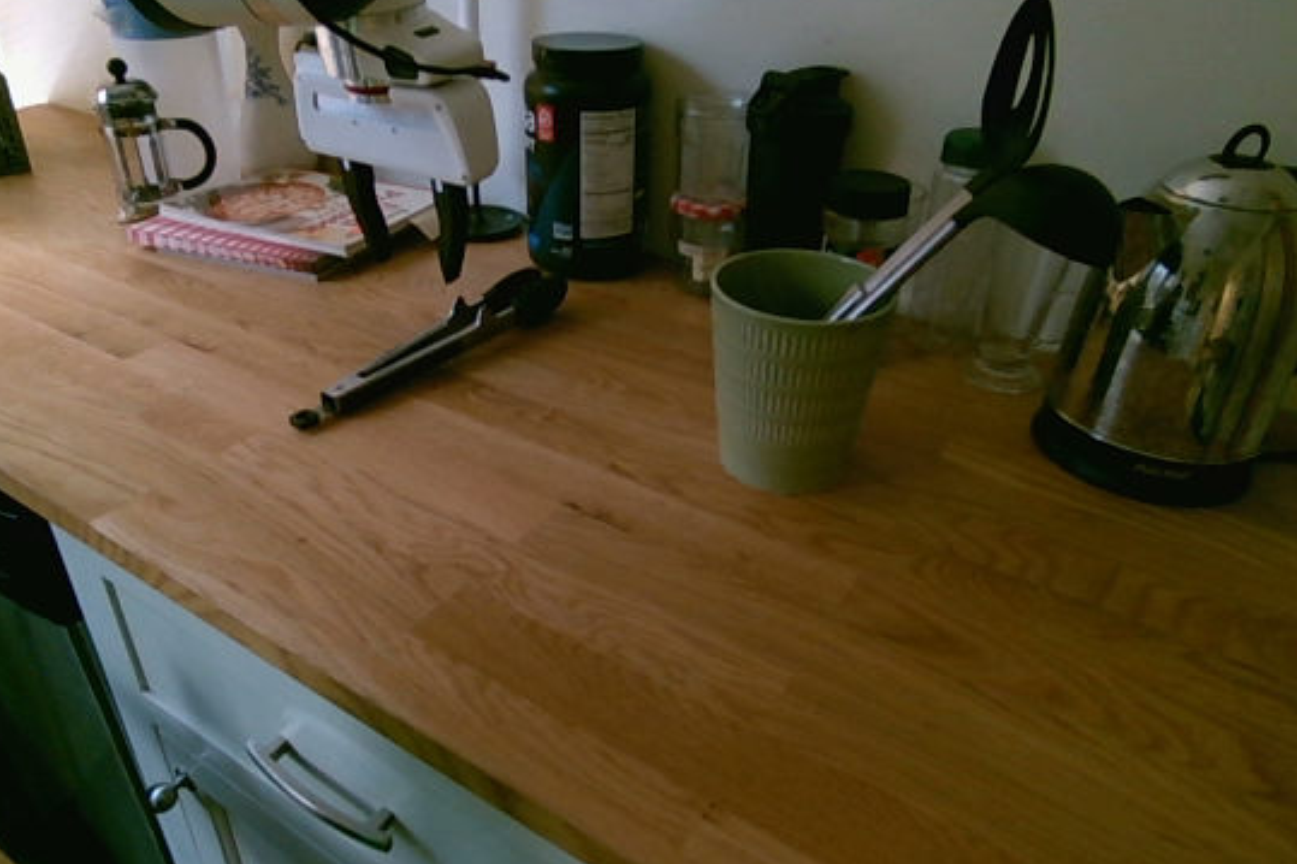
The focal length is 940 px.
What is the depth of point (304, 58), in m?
0.785
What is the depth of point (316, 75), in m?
0.765
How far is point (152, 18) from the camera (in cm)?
63.9
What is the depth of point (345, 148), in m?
0.788
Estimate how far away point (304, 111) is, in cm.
79.6
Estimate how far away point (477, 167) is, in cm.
71.9
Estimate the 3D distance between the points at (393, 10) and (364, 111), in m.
0.094
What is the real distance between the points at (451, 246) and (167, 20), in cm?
25.9
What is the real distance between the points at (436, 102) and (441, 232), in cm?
11.8
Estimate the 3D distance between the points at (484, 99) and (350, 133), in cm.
13.4
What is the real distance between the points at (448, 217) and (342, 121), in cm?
11.8
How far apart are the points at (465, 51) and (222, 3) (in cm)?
16.8
